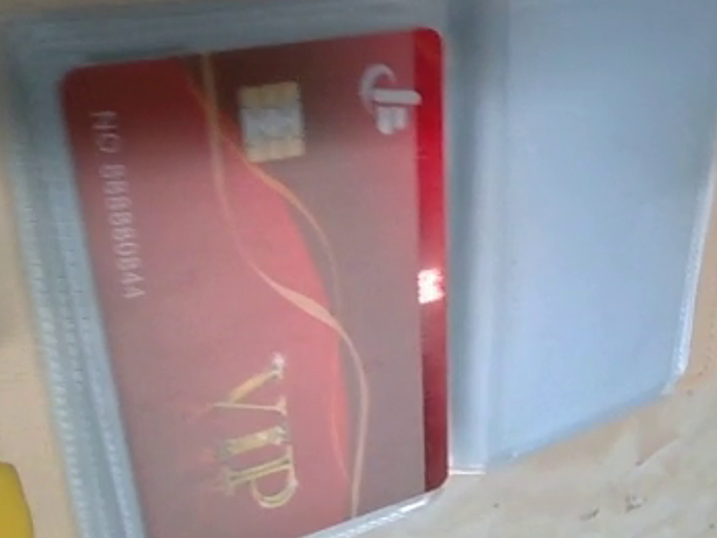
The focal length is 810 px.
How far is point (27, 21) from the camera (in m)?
0.101
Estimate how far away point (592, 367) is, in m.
0.172
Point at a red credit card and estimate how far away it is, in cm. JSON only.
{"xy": [260, 182], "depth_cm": 11.9}
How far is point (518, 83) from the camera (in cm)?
13.6
